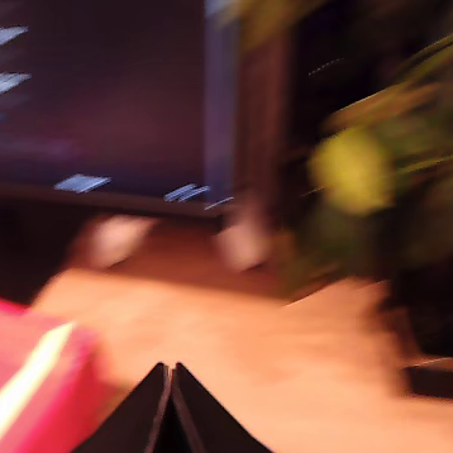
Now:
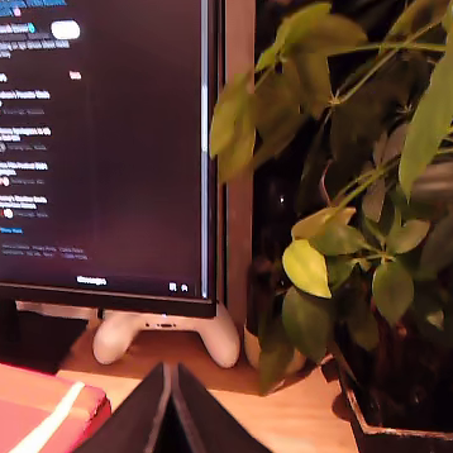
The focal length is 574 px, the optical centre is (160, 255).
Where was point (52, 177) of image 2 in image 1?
[24, 51]
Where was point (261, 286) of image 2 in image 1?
[293, 177]
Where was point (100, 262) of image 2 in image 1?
[90, 161]
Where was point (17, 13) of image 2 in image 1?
out of view
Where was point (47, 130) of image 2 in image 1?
out of view
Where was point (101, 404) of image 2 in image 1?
[91, 354]
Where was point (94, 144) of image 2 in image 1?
[71, 6]
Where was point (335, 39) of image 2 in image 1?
out of view
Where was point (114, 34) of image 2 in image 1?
out of view
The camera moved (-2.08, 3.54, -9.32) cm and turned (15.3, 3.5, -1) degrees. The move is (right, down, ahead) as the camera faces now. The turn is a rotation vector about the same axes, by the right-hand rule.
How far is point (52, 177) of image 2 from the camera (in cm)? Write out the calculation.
Same point in image 1: (24, 51)
Lens distortion: small
With the camera's turn undone = (24, 51) rotated by (-15.3, -3.5, 1) degrees = (-3, 208)
Disparity in x = -3 − 52 = -55 px
Pixels from centre = -3 − 160 = -163 px
Depth = (focal length × move right − pixels from centre × move ahead) ÷ disparity = (574 × (-2.08) − (-163) × (-9.32)) ÷ (-55) = (-1193.92 − 1519.16) ÷ (-55) = -2713.08 ÷ (-55) = 49.3 cm
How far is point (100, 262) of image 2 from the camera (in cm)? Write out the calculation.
Same point in image 1: (90, 161)
Lens distortion: small
With the camera's turn undone = (90, 161) rotated by (-15.3, -3.5, 1) degrees = (55, 314)
Disparity in y = 314 − 262 = 52 px
Pixels from centre = 314 − 255 = 59 px
Depth = (focal length × move down − pixels from centre × move ahead) ÷ disparity = (574 × 3.54 − 59 × (-9.32)) ÷ 52 = (2031.96 − (-549.88)) ÷ 52 = 2581.84 ÷ 52 = 49.7 cm
